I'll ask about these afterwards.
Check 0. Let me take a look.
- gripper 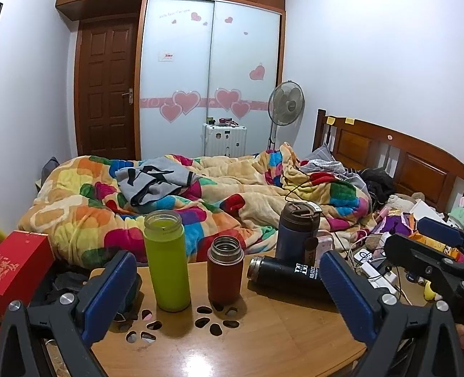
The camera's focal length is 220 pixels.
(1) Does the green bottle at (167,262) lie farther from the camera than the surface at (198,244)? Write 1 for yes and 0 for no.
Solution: 0
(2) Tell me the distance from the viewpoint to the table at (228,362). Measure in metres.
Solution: Around 0.26m.
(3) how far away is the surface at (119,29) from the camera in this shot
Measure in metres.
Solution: Around 1.95m.
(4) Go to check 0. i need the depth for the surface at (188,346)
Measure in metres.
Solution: Around 0.28m.
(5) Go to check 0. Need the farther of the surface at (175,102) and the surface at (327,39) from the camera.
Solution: The surface at (175,102).
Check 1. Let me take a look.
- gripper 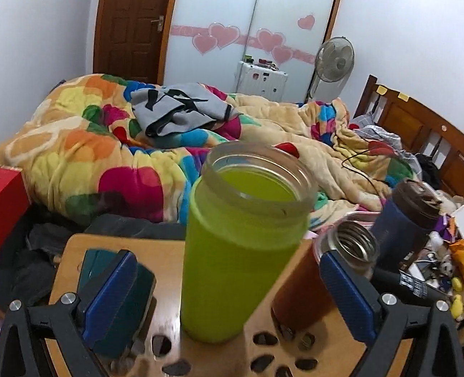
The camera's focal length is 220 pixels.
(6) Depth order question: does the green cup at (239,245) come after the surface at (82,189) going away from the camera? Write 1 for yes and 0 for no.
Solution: 0
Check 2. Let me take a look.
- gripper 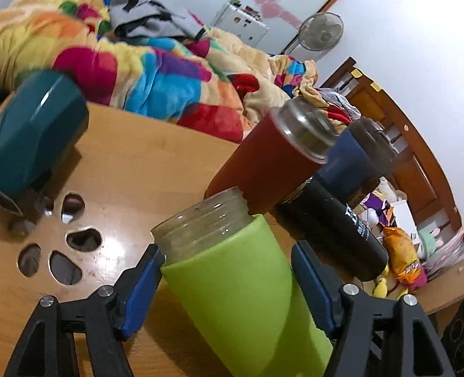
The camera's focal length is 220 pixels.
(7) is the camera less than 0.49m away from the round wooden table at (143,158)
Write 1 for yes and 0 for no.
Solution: 1
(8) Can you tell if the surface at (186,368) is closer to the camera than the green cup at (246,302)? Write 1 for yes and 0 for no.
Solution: 0
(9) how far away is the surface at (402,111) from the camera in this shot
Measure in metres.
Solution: Around 1.01m.
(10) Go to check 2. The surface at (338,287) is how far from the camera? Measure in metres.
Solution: Around 0.08m.
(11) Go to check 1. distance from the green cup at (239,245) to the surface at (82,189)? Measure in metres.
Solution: Around 0.40m.
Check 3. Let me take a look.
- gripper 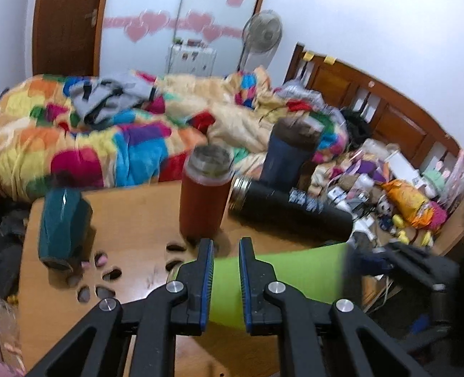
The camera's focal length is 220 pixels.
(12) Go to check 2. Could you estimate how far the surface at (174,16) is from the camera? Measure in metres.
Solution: Around 0.53m.
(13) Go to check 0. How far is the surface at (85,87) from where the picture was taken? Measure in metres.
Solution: Around 2.13m.
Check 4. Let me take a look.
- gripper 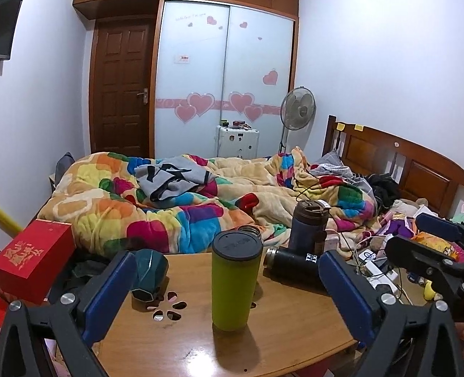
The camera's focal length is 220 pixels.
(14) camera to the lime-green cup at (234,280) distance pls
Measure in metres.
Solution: Around 0.26m.
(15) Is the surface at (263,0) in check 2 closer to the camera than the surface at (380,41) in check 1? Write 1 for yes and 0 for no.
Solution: 0
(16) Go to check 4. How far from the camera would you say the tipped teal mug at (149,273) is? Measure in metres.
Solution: Around 0.36m.
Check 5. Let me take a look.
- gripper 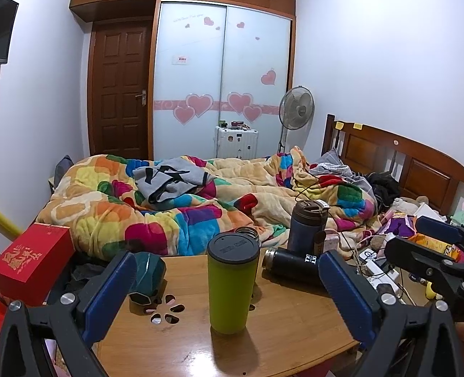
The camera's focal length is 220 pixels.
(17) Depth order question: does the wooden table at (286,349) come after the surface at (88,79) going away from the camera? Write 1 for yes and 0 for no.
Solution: 0
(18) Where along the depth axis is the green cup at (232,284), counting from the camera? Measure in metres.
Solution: Around 0.25m.
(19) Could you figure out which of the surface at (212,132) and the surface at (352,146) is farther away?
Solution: The surface at (212,132).
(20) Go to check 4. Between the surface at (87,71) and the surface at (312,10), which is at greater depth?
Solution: The surface at (87,71).
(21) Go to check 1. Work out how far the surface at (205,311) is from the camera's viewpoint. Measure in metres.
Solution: Around 0.13m.
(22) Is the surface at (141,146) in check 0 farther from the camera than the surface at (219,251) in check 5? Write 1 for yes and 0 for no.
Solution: 1
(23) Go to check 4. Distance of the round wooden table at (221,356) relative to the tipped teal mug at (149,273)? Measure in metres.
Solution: Around 0.19m.
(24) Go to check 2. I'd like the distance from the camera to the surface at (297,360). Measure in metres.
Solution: Around 0.08m.
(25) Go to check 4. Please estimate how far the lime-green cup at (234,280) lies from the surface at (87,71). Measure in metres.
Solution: Around 3.08m.
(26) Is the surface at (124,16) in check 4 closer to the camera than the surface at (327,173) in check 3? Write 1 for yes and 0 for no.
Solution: 0
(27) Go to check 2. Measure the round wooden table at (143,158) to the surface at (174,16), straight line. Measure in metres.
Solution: Around 0.61m.
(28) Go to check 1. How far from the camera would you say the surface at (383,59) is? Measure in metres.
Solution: Around 1.16m.
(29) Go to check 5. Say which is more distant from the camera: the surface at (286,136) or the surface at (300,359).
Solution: The surface at (286,136).
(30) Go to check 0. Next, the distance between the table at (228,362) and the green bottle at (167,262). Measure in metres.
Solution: Around 0.18m.
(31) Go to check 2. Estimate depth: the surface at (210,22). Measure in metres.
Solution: Around 1.61m.
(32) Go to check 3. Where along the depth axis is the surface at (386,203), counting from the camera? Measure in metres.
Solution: Around 0.76m.
